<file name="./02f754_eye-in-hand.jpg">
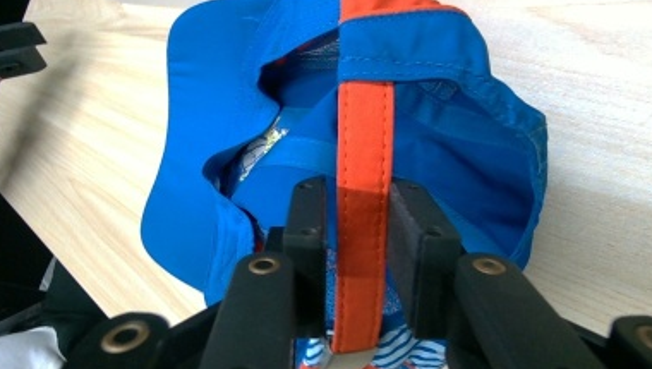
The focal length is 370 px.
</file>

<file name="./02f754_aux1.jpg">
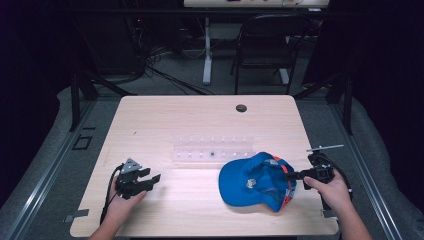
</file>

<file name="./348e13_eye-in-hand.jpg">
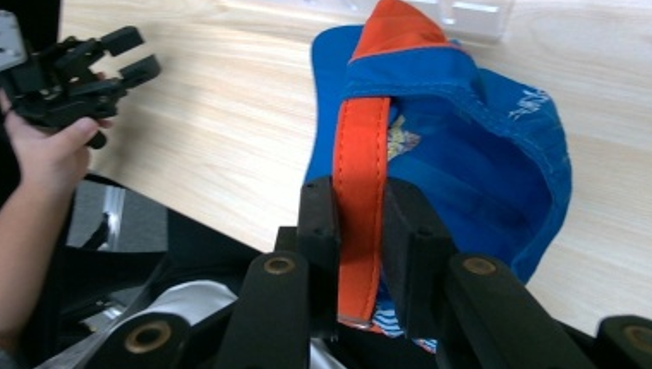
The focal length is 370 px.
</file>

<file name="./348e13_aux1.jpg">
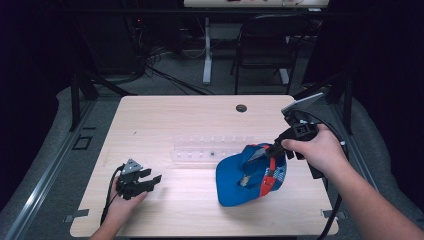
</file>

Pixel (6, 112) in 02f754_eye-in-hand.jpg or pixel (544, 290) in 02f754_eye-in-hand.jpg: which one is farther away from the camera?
pixel (6, 112) in 02f754_eye-in-hand.jpg

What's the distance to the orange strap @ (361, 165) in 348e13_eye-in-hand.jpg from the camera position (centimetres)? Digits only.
11.5

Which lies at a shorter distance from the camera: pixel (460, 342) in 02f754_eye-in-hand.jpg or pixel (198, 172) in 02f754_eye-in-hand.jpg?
pixel (460, 342) in 02f754_eye-in-hand.jpg

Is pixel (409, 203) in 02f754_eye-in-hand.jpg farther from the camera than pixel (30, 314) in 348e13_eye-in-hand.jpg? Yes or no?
no

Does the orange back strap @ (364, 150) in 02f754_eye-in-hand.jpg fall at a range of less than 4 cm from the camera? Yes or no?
no

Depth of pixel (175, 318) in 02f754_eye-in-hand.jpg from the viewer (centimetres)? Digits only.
24.5

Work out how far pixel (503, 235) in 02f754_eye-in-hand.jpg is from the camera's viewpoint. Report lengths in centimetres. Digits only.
12.7

